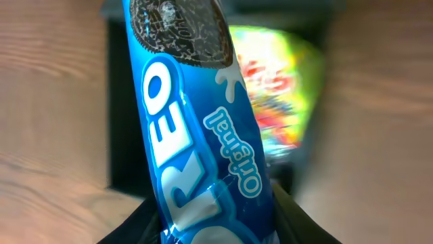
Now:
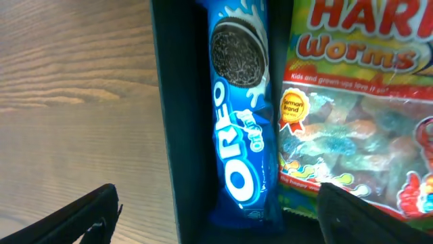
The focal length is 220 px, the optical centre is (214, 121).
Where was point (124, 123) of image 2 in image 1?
[92, 98]
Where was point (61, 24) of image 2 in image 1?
[50, 11]
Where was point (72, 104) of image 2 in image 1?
[53, 76]
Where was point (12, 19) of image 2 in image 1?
out of view
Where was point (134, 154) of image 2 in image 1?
[97, 122]
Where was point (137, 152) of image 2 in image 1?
[99, 121]
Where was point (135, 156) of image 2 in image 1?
[97, 124]
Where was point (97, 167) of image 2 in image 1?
[67, 127]
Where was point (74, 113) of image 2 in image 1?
[53, 83]
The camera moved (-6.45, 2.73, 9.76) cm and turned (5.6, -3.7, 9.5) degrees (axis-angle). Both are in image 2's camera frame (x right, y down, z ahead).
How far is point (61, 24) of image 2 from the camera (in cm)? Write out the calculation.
Match in image 1: (50, 11)
Lens distortion: small
Corrected for the turn = (50, 11) rotated by (-5.6, 3.7, -9.5) degrees = (64, 66)
Disparity in y = 66 − 24 = 42 px
Pixels from centre = 66 − 121 = -55 px
Depth = (focal length × move down − pixels from centre × move ahead) ÷ disparity = (220 × 2.73 − (-55) × 9.76) ÷ 42 = (600.6 − (-536.8)) ÷ 42 = 1137.4 ÷ 42 = 27.1 cm
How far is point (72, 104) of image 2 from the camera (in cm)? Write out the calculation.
Match in image 1: (53, 76)
Lens distortion: small
Corrected for the turn = (53, 76) rotated by (-5.6, 3.7, -9.5) degrees = (72, 124)
Disparity in y = 124 − 104 = 20 px
Pixels from centre = 124 − 121 = 3 px
Depth = (focal length × move down − pixels from centre × move ahead) ÷ disparity = (220 × 2.73 − 3 × 9.76) ÷ 20 = (600.6 − 29.28) ÷ 20 = 571.32 ÷ 20 = 28.6 cm
